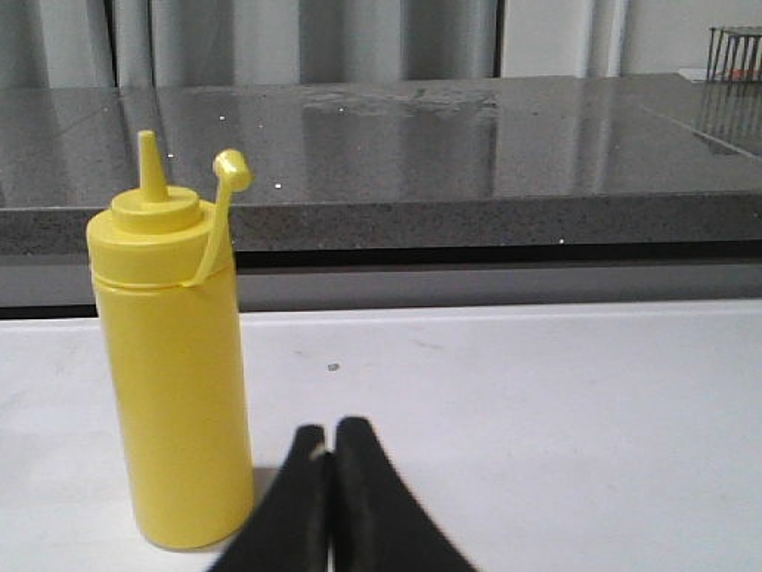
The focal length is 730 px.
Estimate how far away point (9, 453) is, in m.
0.441
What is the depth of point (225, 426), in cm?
32.9
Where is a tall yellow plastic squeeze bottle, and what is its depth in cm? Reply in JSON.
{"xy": [161, 243], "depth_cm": 29.3}
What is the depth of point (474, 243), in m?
0.578
